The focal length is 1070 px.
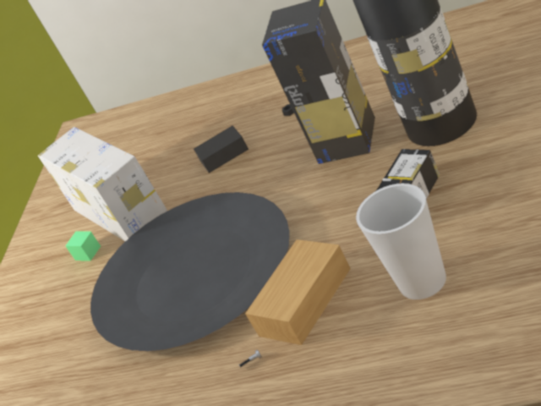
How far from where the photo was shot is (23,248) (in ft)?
4.79

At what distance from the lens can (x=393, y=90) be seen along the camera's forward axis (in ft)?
4.07

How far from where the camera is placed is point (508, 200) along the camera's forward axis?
3.762ft

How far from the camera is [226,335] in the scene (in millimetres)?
1163

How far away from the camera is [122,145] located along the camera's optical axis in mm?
1563

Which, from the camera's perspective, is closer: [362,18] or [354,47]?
[362,18]

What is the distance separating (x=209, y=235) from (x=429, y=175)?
0.924 ft

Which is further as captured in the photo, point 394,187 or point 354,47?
point 354,47

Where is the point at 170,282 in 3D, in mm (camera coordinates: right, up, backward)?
(-118, -93, -1266)

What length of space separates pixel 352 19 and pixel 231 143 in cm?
36.8

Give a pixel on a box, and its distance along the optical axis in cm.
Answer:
(102, 183), 130.5 cm

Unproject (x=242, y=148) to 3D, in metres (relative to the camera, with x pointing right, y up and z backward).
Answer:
(-0.037, 0.072, -1.418)

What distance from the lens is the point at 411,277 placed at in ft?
3.49

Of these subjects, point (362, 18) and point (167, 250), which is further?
point (167, 250)

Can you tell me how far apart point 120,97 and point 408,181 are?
76.6 centimetres

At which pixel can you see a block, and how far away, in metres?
(298,291), 1.113 metres

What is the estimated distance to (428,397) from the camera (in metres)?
0.99

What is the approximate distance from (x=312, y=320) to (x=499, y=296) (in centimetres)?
19.5

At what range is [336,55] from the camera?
1259 mm
